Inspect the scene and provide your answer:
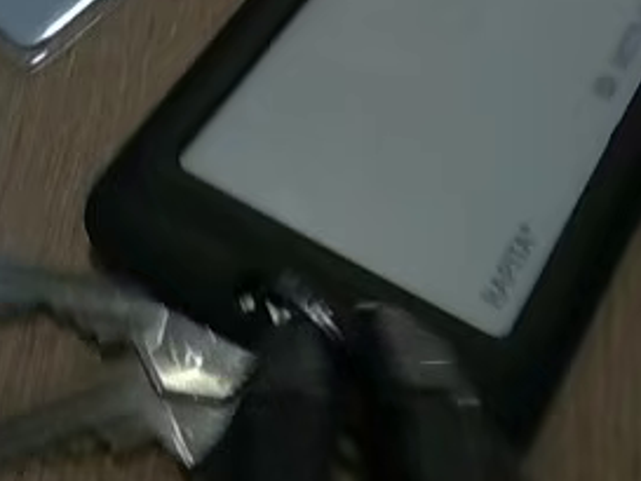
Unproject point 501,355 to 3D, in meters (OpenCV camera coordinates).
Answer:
(0.024, 0.016, 0.129)

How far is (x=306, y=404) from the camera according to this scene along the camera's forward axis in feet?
0.302

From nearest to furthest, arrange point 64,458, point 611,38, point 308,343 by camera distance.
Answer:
point 308,343 < point 64,458 < point 611,38

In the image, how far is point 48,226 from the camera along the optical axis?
0.469 feet

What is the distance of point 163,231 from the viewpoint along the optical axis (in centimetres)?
13.6

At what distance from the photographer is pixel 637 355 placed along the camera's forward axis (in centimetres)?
13.5

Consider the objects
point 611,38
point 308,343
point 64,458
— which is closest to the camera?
point 308,343

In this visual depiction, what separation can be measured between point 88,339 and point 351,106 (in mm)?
53

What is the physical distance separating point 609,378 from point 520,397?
0.015 metres

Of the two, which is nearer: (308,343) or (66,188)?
(308,343)

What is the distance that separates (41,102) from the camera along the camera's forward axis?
0.501 feet

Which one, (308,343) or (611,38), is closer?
(308,343)

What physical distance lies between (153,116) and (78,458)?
0.174 feet

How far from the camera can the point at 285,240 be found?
0.446 feet

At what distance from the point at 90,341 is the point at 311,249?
0.112 ft

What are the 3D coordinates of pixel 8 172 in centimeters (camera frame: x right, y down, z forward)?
(-4.9, -1.1, 14.7)

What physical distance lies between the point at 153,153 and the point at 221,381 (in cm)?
3.6

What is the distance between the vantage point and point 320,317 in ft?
0.425

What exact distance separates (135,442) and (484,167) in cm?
6.4

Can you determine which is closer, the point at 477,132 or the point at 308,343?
the point at 308,343

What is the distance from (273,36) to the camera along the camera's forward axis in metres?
0.154

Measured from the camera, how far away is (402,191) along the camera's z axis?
140 mm

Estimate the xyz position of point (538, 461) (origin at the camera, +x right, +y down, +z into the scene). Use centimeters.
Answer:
(2.9, 3.0, 12.9)
